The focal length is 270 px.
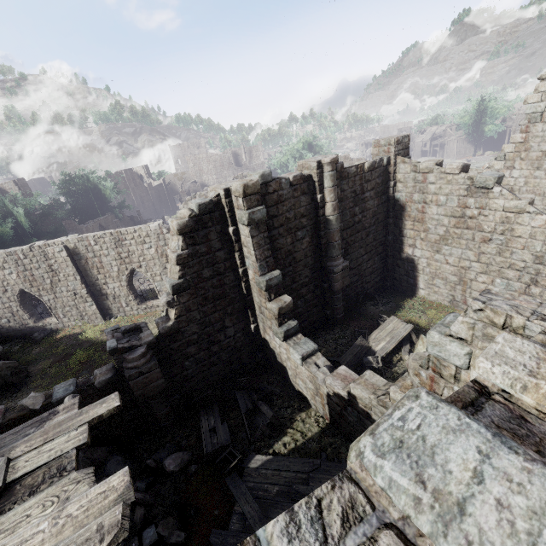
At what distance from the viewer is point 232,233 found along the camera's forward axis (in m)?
9.93

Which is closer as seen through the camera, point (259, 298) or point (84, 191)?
point (259, 298)

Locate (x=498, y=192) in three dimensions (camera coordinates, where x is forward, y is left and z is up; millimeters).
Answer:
(10750, -8886, 3175)

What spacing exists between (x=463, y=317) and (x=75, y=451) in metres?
5.72

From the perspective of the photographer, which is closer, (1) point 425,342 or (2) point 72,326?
(1) point 425,342

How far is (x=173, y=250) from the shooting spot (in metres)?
9.59

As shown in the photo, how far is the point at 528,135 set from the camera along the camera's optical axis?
13.2 metres

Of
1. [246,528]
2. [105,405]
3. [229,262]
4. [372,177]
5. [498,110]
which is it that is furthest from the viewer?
[498,110]

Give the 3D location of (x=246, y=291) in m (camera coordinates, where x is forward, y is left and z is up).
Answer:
(11.03, 1.09, -0.74)

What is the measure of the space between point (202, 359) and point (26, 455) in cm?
763

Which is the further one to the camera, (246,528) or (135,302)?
(135,302)

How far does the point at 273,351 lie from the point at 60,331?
1862cm

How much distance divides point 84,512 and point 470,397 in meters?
3.79

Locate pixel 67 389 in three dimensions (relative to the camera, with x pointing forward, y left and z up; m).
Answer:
(8.80, 6.62, -3.76)

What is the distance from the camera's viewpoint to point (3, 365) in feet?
49.0

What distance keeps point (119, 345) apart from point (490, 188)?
14937 mm

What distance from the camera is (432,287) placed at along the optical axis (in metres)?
14.6

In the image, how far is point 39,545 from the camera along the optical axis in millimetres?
2590

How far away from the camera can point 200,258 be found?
9.88 m

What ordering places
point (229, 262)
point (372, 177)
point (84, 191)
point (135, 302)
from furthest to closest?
point (84, 191), point (135, 302), point (372, 177), point (229, 262)

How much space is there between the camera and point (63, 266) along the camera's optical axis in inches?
734

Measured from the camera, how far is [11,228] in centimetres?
3122

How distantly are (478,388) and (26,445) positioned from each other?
5422mm
